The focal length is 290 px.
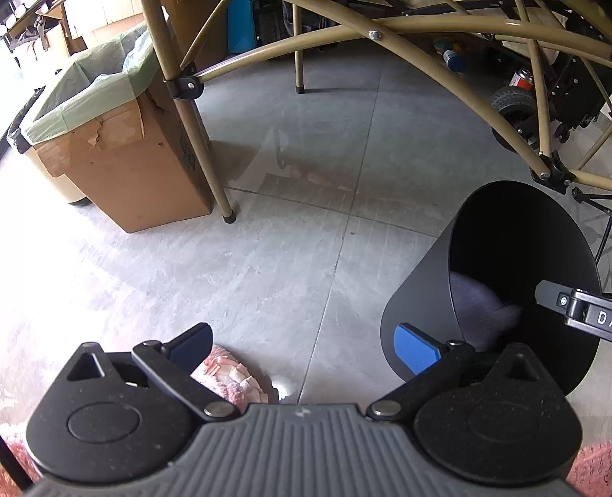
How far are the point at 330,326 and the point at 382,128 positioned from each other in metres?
0.484

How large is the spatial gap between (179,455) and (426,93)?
92.2cm

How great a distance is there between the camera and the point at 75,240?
1.784 ft

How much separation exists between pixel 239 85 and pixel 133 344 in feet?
2.414

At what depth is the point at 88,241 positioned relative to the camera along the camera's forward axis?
0.540 meters

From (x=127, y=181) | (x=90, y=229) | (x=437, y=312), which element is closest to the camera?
(x=437, y=312)

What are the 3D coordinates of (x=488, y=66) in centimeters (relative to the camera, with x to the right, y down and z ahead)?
(71.6, -73.9, 75.7)

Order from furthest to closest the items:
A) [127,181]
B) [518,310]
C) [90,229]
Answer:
[90,229], [127,181], [518,310]

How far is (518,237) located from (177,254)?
0.574 metres

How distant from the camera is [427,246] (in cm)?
51.0

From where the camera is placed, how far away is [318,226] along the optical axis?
20.94 inches

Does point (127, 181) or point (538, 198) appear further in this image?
point (127, 181)

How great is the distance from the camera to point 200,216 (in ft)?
1.798

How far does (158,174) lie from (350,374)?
0.450 m

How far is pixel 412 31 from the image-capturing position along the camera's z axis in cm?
14.9

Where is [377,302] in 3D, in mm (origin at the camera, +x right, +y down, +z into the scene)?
(123, 81, 473)

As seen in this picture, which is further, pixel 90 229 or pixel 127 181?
pixel 90 229

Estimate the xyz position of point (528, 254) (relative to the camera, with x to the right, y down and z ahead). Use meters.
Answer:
(0.301, 0.000, 0.298)

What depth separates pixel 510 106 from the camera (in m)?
0.503

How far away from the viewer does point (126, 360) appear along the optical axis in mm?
80

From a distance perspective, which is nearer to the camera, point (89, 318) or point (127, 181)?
point (127, 181)

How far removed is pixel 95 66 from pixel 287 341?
632mm

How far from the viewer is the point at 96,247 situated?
53.2 cm
